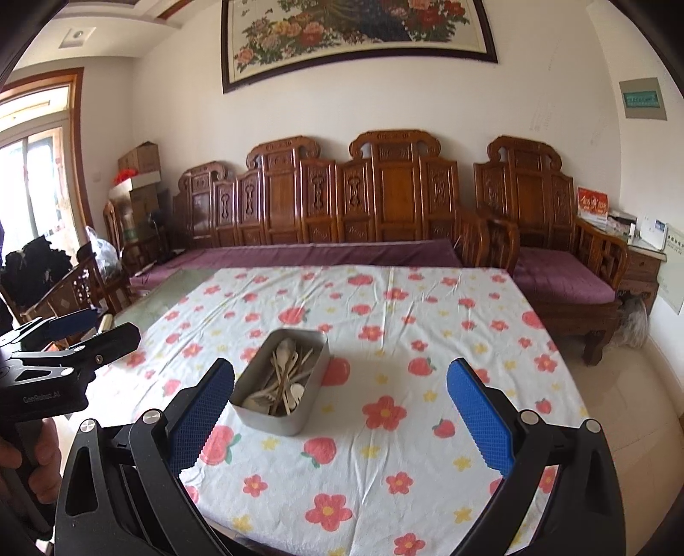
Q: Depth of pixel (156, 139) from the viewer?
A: Looks like 161.1 cm.
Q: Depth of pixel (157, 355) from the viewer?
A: Looks like 53.8 cm.
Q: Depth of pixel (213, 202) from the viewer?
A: Looks like 168.3 cm.
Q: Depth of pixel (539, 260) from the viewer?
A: Looks like 100.7 cm.
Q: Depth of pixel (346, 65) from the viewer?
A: Looks like 114.9 cm.
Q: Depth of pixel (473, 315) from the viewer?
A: Looks like 57.5 cm.
